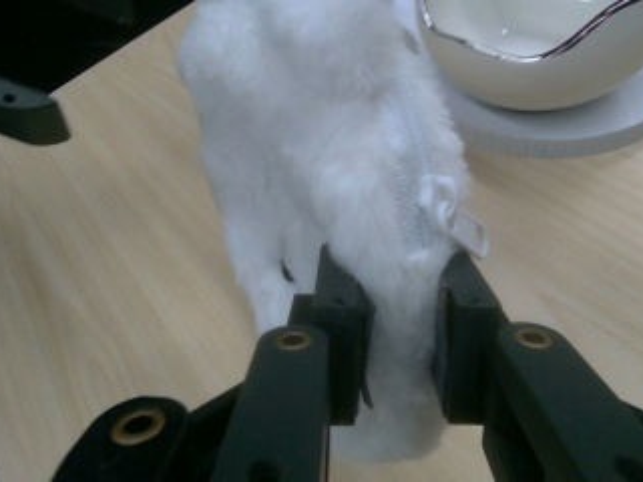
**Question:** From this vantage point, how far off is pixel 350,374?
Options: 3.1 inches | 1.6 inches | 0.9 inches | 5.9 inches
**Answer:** 3.1 inches

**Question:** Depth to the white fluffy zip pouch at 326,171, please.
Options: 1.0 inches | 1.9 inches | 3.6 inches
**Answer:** 3.6 inches

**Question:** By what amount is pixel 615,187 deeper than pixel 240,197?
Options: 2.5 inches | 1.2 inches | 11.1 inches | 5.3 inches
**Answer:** 2.5 inches

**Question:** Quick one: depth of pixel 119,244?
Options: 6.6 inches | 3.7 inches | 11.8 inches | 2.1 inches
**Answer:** 11.8 inches

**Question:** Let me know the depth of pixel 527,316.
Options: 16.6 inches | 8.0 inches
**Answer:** 8.0 inches

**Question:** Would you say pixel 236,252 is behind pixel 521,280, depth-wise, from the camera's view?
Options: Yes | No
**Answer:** No

